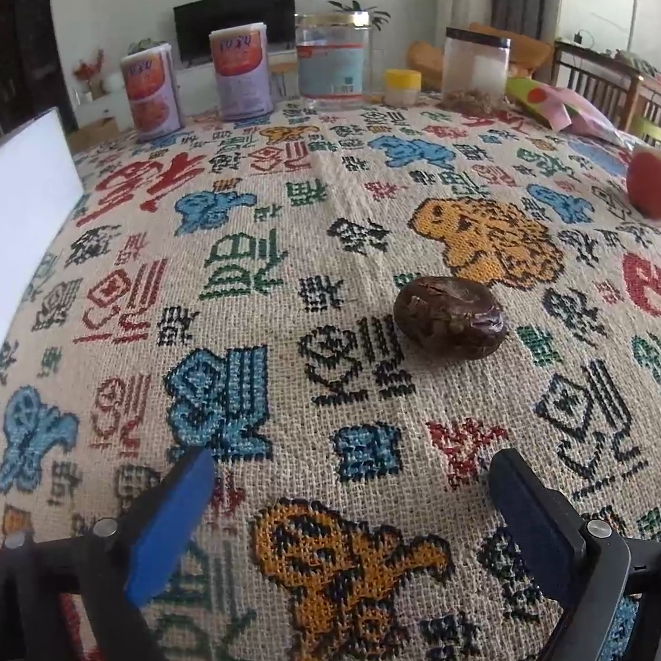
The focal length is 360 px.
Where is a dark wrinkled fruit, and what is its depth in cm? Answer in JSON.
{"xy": [456, 317], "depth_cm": 12.0}
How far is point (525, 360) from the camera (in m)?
0.14
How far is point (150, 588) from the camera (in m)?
0.06
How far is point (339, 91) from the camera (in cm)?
33.3
